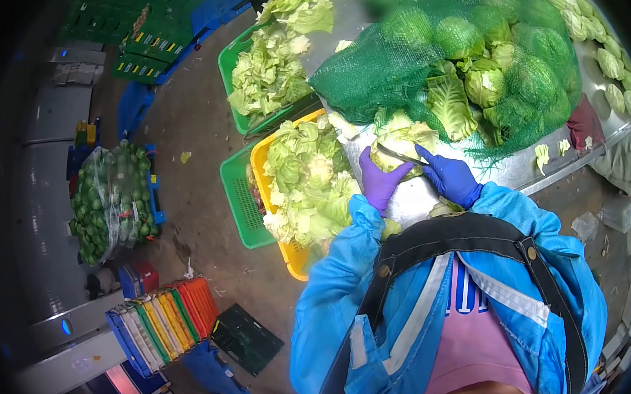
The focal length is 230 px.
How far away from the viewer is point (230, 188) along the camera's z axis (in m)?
1.264

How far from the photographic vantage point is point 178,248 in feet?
6.171

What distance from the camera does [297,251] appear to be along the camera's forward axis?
0.897 metres

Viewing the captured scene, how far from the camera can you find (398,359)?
14.0 cm

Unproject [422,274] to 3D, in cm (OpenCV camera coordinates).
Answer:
(11.2, 7.9, 20.9)

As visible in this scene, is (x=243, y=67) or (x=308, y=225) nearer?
(x=308, y=225)

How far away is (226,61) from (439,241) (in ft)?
3.835

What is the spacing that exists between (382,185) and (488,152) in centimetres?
24.7

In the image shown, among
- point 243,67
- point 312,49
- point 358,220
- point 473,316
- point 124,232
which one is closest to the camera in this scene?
point 473,316

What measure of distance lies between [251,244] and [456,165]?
112.5cm

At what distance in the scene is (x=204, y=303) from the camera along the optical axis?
170.0 centimetres

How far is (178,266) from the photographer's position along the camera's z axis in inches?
75.90

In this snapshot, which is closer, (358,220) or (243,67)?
(358,220)

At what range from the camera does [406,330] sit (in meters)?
0.160

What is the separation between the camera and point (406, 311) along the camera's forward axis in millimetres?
180

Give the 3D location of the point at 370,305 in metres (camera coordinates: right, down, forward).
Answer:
(0.058, 0.114, 0.216)

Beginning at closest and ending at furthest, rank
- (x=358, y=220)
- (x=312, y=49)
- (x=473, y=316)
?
(x=473, y=316), (x=358, y=220), (x=312, y=49)

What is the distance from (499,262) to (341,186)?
20.11 inches

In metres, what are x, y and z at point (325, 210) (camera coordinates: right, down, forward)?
(0.028, 0.038, 0.629)

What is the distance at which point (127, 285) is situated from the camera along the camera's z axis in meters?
1.870

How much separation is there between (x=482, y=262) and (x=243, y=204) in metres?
1.272

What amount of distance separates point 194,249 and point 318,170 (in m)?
1.672
